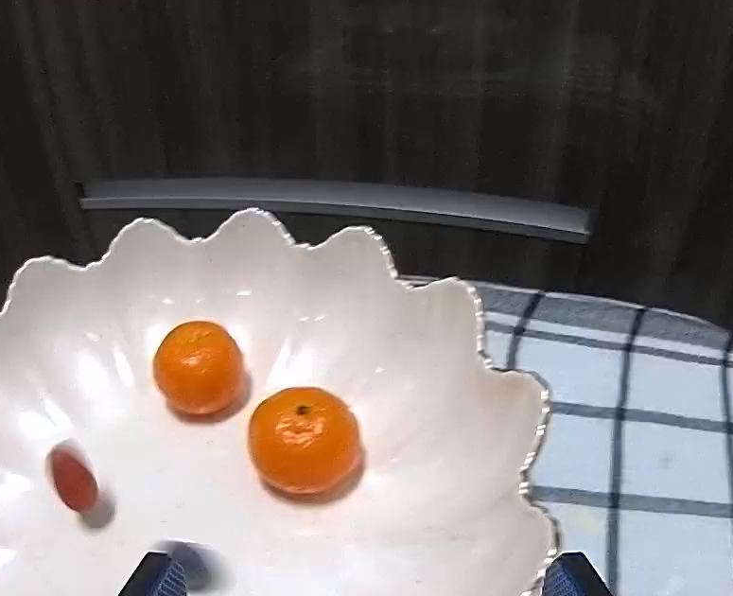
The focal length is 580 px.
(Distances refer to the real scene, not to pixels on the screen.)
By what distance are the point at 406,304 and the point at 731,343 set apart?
0.692ft

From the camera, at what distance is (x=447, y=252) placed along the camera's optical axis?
608 mm

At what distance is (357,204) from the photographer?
1.943 feet

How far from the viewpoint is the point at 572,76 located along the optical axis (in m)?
0.477

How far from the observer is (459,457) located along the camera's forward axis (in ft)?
0.720

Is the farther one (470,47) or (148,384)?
(470,47)

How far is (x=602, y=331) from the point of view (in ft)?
1.046

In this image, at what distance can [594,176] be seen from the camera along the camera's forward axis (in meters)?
0.527

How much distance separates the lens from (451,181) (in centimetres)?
56.9

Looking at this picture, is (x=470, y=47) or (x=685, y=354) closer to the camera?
(x=685, y=354)

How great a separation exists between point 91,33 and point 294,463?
1.778 ft

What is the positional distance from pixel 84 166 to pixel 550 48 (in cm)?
52.7

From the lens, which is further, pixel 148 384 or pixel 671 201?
pixel 671 201

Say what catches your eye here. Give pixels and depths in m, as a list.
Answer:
- blue-checked white cloth (687, 429): 0.260 m

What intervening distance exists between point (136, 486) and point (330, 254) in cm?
14.4

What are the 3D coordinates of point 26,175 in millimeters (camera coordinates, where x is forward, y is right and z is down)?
(657, -437, -177)

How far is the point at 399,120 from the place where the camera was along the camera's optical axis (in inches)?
21.37

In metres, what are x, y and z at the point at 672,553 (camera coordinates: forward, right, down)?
(0.207, 0.133, 0.104)
